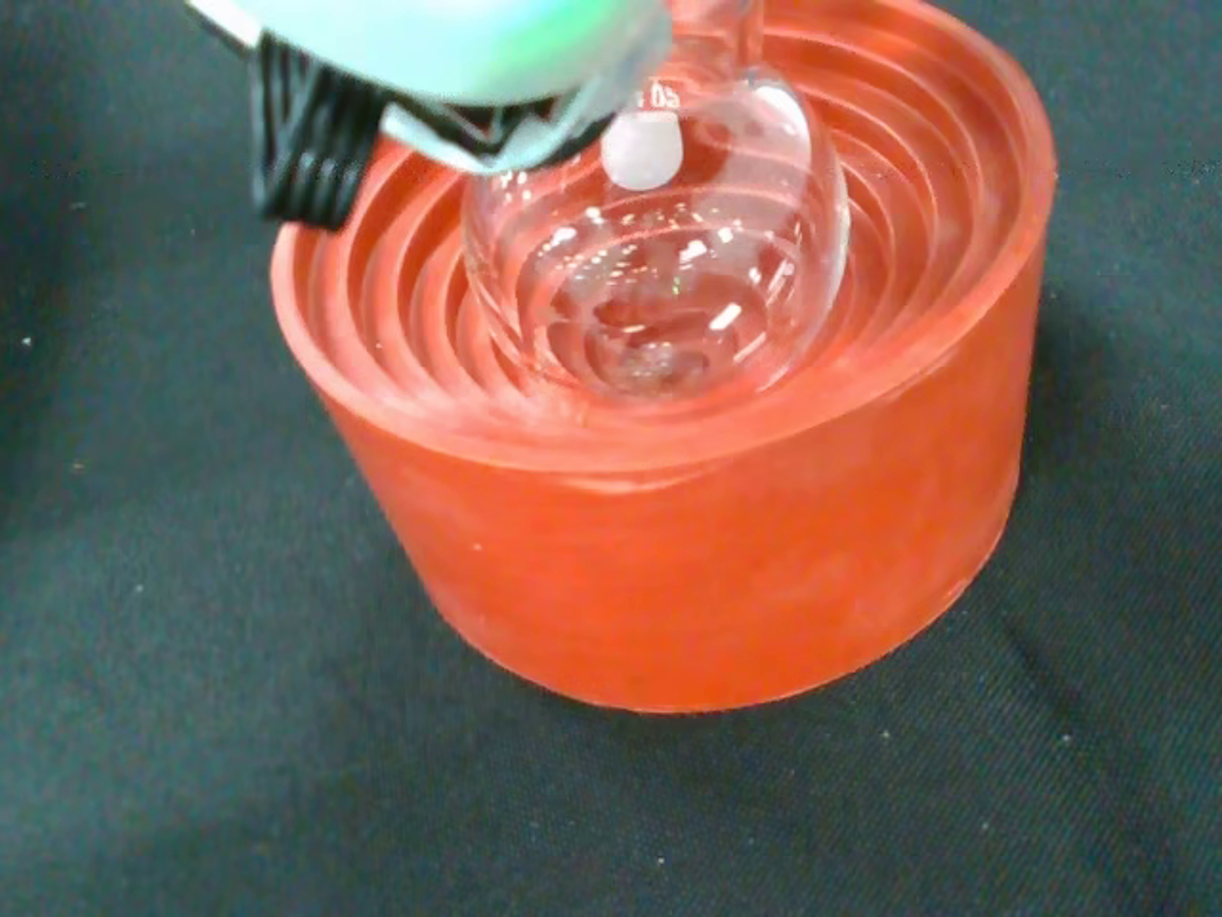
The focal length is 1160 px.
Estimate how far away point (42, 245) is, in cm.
25.3
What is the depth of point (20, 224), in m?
0.26
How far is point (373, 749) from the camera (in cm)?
15.5
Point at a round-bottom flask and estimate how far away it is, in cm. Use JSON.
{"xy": [663, 266], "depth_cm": 14.2}
